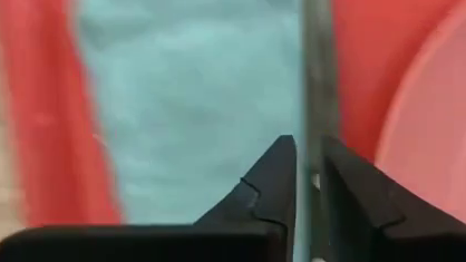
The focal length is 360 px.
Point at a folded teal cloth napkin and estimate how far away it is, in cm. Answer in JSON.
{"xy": [192, 79], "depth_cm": 19.4}
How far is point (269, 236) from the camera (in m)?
0.040
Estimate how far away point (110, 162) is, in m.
0.205
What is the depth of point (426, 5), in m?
0.190
